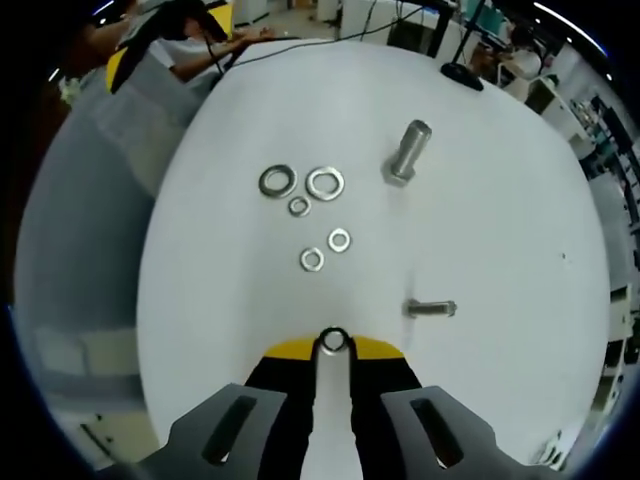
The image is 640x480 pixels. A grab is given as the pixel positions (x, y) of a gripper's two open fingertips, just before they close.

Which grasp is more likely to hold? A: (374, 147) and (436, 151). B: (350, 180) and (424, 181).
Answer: A

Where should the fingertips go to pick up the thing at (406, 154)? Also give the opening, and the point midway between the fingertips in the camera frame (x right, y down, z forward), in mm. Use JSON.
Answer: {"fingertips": [[386, 141], [428, 166]], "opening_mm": 41, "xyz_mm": [67, -75, 155]}

